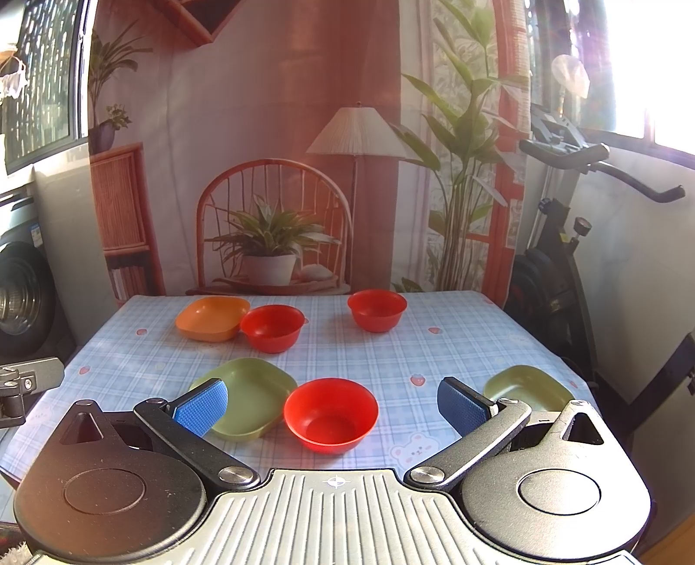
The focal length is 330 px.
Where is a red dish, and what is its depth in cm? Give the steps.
Location: (276, 324)
Edge pixels: (240, 329), (301, 329)
Span in the image = 301 − 240 = 61 px
Physical span ≈ 10.9 cm
Depth = focal length × physical span / span in the image = 330 × 10.9 / 61 = 59.0 cm
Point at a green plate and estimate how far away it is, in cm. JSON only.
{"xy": [524, 383], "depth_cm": 44.7}
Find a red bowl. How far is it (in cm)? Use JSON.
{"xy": [329, 414], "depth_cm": 42.4}
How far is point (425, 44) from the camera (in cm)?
57.6
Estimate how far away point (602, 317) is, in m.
0.83
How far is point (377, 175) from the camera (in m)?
0.74
